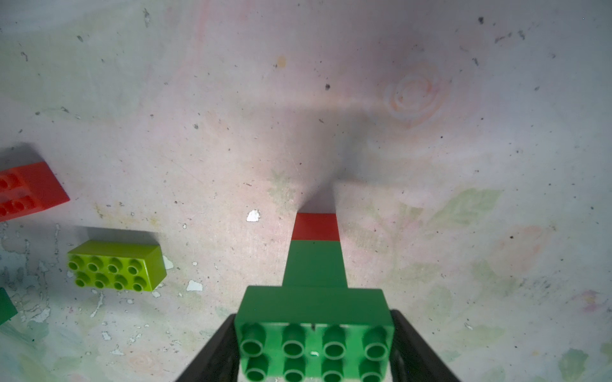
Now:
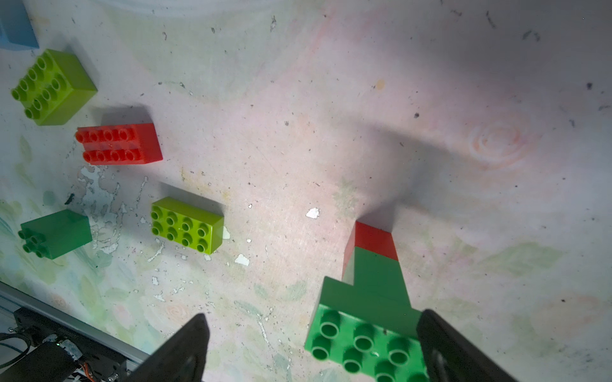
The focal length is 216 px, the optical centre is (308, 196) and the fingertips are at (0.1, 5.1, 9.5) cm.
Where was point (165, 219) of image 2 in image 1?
[86, 266]
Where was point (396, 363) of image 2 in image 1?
[334, 357]
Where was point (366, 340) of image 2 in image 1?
[294, 344]
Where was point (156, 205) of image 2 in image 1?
[73, 253]
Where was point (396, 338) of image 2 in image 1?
[328, 329]
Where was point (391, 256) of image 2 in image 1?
[333, 239]
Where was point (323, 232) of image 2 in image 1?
[269, 233]
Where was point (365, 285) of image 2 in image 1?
[298, 280]
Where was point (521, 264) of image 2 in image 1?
[466, 213]
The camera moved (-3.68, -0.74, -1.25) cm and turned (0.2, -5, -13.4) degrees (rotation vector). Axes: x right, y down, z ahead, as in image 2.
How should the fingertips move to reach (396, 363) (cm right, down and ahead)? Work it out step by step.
Match in image 1: (334, 357)
Lens distortion: small
Without the rotation = (334, 357) rotated by (-0.2, 5, 13.4) degrees = (315, 363)
Shift in x = 315 - 396 = -81 px
Pixels from centre = 315 - 308 = 7 px
Depth = (focal length · move right - pixels from centre · move ahead) / shift = (216 · (-3.68) - 7 · (-1.25)) / (-81) = (-794.88 - (-8.75)) / (-81) = -786.13 / (-81) = 9.7 cm
Right of the camera ≈ 3.9 cm
Down from the camera ≈ 7.0 cm
Offset = (right, down, depth) - fingertips = (3.9, 7.0, 9.7) - (0.1, 5.1, 9.5) = (3.8, 1.9, 0.2) cm
Between the fingers? no
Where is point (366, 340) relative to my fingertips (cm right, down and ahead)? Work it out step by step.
Match in image 1: (294, 344)
Lens distortion: small
Without the rotation = (294, 344) rotated by (-0.2, 5, 13.4) degrees = (279, 339)
Shift in x = 279 - 366 = -87 px
Pixels from centre = 279 - 308 = -29 px
Depth = (focal length · move right - pixels from centre · move ahead) / shift = (216 · (-3.68) - (-29) · (-1.25)) / (-87) = (-794.88 - 36.25) / (-87) = -831.13 / (-87) = 9.6 cm
Right of the camera ≈ 2.6 cm
Down from the camera ≈ 5.9 cm
Offset = (right, down, depth) - fingertips = (2.6, 5.9, 9.6) - (0.1, 5.1, 9.5) = (2.5, 0.8, 0.1) cm
Between the fingers? maybe
